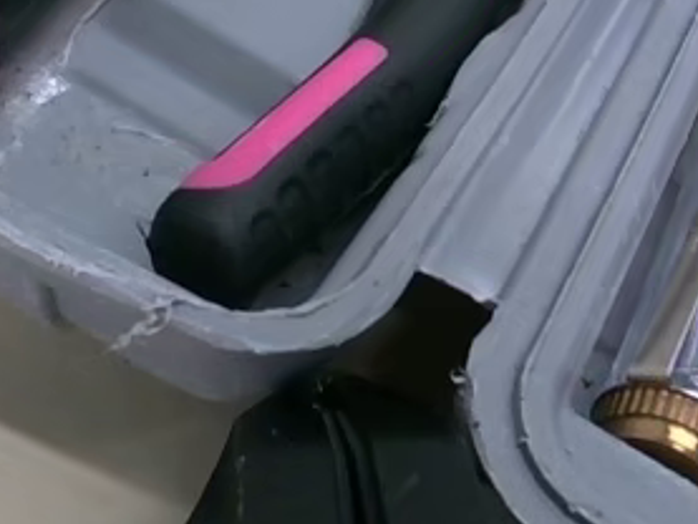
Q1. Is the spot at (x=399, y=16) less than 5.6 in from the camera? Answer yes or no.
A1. Yes.

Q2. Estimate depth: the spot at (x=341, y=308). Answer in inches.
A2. ~3.2 in.

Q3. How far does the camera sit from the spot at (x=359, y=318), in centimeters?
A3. ~8.2 cm.

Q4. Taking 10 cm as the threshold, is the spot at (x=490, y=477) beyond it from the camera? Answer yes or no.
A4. No.

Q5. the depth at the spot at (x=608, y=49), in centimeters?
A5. ~10.8 cm.

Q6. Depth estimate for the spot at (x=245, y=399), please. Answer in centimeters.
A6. ~8.6 cm.

